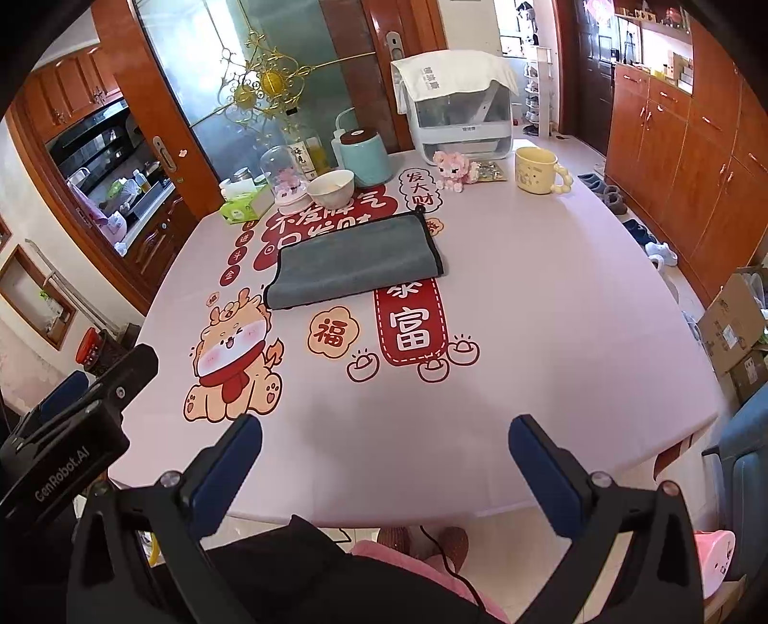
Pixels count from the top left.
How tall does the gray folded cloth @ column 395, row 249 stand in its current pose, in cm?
2.9
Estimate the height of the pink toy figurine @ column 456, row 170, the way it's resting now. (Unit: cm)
7.5
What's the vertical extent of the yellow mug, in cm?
8.2
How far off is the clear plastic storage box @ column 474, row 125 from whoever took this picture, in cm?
54.4
